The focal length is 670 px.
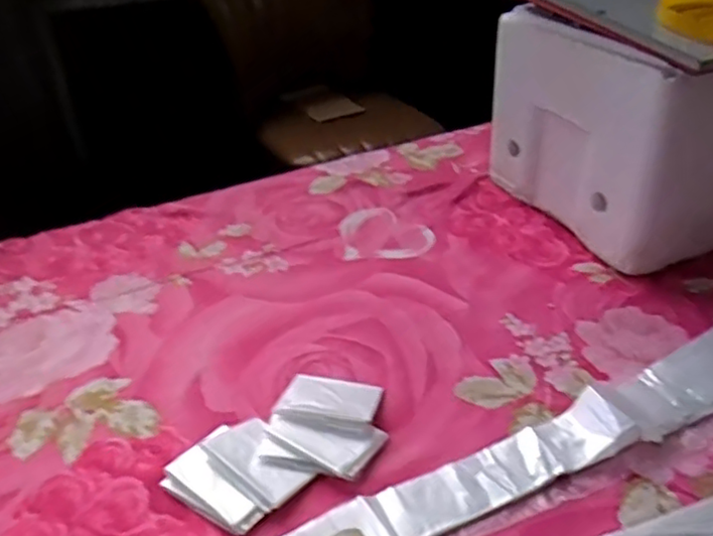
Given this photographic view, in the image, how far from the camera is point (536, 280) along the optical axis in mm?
733

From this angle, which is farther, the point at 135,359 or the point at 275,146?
the point at 275,146

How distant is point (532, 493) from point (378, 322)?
238 millimetres

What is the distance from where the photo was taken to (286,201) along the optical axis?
0.898 metres

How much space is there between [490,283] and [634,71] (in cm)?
25.6

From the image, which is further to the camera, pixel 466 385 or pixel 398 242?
pixel 398 242

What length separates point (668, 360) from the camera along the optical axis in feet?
2.010

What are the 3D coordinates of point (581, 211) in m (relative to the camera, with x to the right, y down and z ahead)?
(0.262, -0.066, 0.773)

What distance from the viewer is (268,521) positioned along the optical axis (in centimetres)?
50.3

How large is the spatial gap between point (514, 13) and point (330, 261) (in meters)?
0.361

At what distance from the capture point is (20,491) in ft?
1.749

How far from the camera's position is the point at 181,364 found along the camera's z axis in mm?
652

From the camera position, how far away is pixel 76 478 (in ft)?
1.781

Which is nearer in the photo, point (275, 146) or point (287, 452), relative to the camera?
point (287, 452)

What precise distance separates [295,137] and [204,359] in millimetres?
966

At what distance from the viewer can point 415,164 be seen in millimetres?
975

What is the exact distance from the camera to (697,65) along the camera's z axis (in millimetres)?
571

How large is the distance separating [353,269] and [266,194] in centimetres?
21.9

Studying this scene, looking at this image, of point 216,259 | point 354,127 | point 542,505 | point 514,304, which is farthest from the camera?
point 354,127

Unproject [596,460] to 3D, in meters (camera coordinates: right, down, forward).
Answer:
(0.193, 0.155, 0.535)

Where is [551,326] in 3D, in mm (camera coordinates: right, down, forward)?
(197, 60, 672)

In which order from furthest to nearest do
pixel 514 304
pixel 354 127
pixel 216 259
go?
1. pixel 354 127
2. pixel 216 259
3. pixel 514 304

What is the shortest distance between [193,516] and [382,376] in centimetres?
20.8
